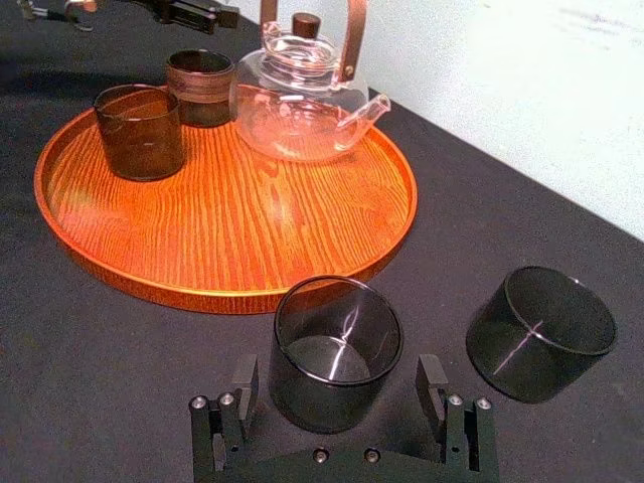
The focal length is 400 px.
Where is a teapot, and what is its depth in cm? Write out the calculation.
Location: (300, 105)
Edges: (233, 80), (363, 80)
Span in pixels = 363 - 233 = 130 px
Actual span ≈ 12.4 cm
Distance from the camera = focal length × actual span / span in pixels = 400 × 12.4 / 130 = 38.2 cm
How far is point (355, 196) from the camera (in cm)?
37.0
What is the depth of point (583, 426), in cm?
23.8
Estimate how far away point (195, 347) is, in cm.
23.9
